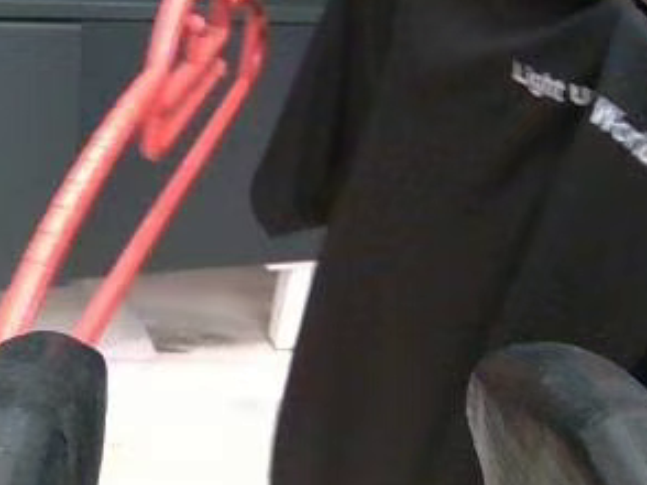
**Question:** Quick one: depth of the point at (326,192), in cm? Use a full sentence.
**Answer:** The depth of the point at (326,192) is 64 cm.

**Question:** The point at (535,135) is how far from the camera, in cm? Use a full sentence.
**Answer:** Seen from the camera, the point at (535,135) lies at a depth of 42 cm.

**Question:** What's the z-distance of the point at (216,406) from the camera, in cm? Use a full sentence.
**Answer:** The estimated depth of the point at (216,406) from the camera is 121 cm.

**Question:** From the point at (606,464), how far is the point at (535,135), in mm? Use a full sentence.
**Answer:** Measured point to point, the point at (606,464) and the point at (535,135) are 363 mm apart.

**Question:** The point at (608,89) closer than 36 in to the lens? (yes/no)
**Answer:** yes

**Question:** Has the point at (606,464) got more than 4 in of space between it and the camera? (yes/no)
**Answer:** no

